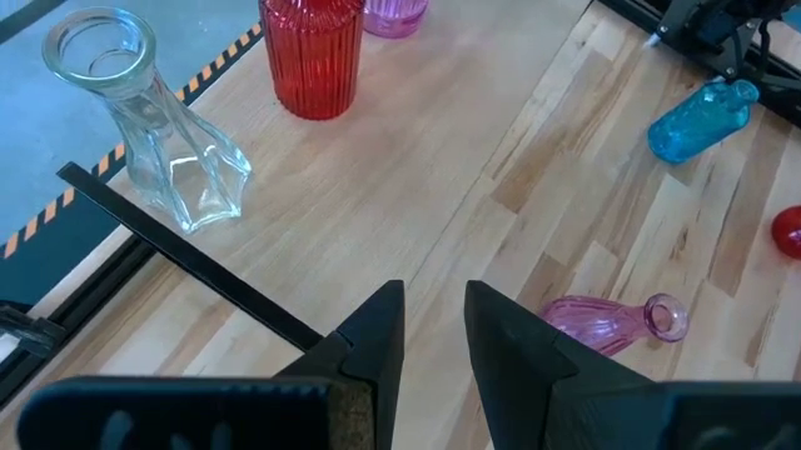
### Where should a robot be, right or left of the pink vase at pixel (605, 324), to pull it away from the side edge of the picture it's nearest?
Left

### Would the lens need a shorter focus distance for the ribbed red vase at pixel (313, 26) than for the pink vase at pixel (605, 324)?
Yes

### Looking from the camera, where would a wedge on the black metal bar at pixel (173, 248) stop it from drifting sideways into the ribbed red vase at pixel (313, 26), left or right?
Right

### A curtain drawn across the picture starting from the left side would cover which first, the pink vase at pixel (605, 324) or the black metal bar?
The black metal bar

### Suppose the pink vase at pixel (605, 324) and the ribbed red vase at pixel (313, 26) were shifted, keeping their distances from the camera, so it looked straight through both. Which would be at the back, the pink vase at pixel (605, 324) or the ribbed red vase at pixel (313, 26)?
The pink vase

### From the camera's perspective, should a hand pushing the ribbed red vase at pixel (313, 26) sideways away from the gripper start on its left or right side?
Right

